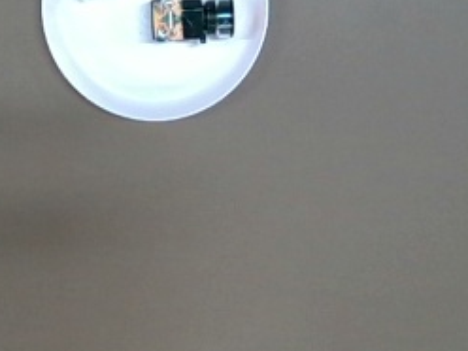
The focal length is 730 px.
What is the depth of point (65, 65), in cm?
60.4
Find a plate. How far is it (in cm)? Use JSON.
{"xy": [163, 80], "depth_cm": 61.7}
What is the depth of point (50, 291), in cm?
64.6
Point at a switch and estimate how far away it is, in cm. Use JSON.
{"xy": [191, 19], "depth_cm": 58.9}
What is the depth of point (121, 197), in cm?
63.3
